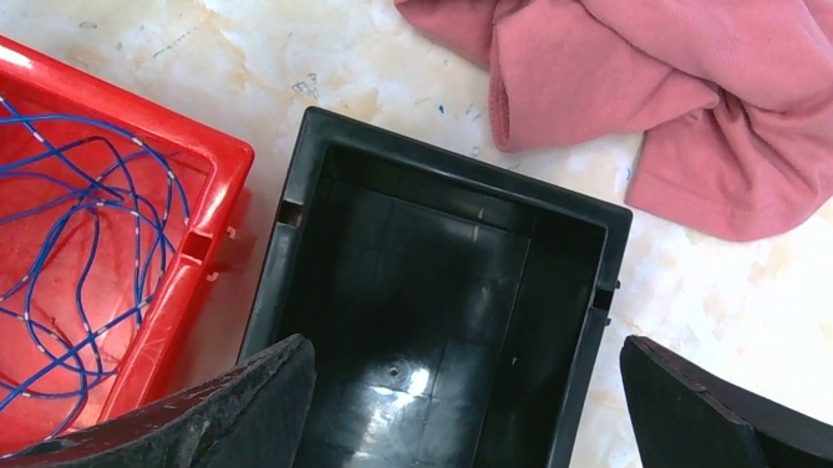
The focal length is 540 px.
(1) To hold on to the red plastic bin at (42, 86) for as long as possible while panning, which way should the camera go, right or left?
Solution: left
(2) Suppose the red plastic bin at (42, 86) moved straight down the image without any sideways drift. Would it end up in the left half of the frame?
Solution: yes
